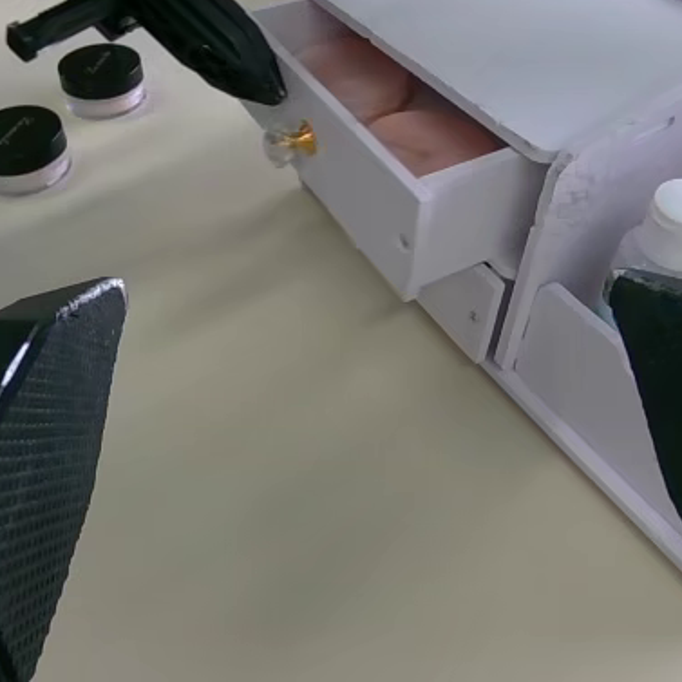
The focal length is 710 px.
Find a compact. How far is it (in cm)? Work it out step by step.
Location: (104, 80)
Endpoints: (63, 89), (141, 73)
Apparent size = √((141 − 63)² + (89 − 73)²) = 80 px
Actual size ≈ 5.0 cm
Distance from the camera = focal length × actual size / apparent size = 710 × 5.0 / 80 = 44.4 cm
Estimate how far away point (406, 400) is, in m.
0.297
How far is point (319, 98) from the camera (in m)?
0.269
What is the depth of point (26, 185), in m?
0.390
